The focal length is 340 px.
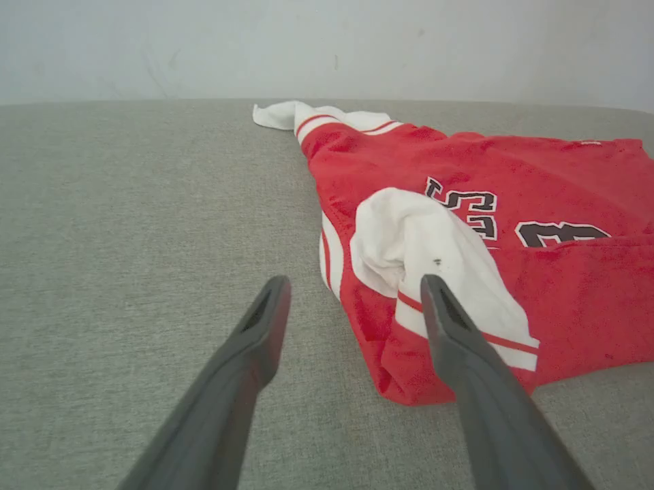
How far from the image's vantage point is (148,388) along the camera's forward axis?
6.84 inches

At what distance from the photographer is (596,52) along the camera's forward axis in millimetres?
520

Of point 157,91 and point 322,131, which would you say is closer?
point 322,131

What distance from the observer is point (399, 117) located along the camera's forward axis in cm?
37.0

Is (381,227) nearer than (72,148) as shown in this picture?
Yes

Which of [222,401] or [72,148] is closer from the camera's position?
[222,401]

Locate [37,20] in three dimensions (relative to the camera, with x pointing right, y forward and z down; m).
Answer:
(-0.374, 0.446, -0.291)

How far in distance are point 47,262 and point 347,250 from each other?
7.15 inches

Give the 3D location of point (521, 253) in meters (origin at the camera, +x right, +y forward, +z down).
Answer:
(0.133, 0.218, 0.006)

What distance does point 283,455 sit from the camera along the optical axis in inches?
6.22

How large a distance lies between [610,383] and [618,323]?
0.039 m

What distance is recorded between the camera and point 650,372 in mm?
179

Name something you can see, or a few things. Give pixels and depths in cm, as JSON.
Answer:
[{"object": "garment", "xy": [614, 285], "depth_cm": 20.6}]

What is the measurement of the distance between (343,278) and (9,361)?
172 millimetres

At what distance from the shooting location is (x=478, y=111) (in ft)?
1.271

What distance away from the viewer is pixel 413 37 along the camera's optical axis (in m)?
0.489

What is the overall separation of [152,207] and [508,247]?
25.2cm

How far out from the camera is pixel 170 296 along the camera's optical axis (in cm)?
20.2
